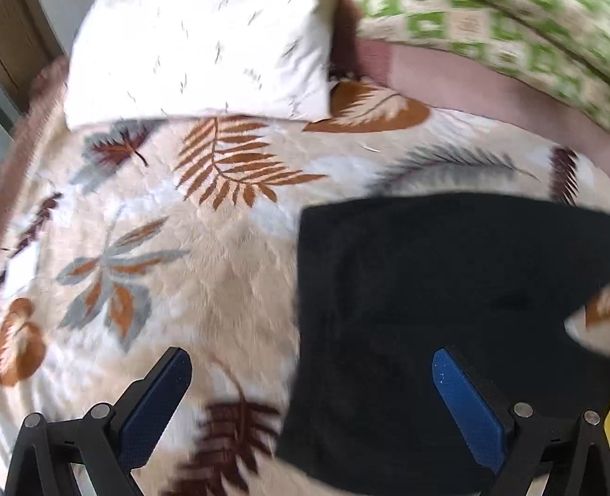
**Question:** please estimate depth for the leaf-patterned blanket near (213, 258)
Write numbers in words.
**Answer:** Twenty-four centimetres

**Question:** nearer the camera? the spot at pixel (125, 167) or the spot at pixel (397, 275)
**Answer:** The spot at pixel (397, 275)

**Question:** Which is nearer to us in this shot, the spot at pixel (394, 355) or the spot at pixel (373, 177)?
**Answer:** The spot at pixel (394, 355)

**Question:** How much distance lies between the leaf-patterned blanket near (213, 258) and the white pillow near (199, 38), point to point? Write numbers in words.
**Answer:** Twenty-four centimetres

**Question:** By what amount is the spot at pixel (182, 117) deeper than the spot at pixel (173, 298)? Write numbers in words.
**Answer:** Eight centimetres

